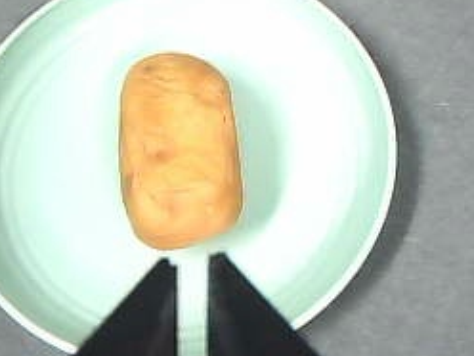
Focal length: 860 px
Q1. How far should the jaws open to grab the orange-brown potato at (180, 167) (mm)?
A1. 48 millimeters

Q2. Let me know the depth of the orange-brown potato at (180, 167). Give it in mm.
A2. 345 millimeters

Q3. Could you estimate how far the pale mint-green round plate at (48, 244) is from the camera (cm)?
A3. 38.7 centimeters

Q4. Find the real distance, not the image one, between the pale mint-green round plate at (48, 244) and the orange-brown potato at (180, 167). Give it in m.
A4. 0.082 meters

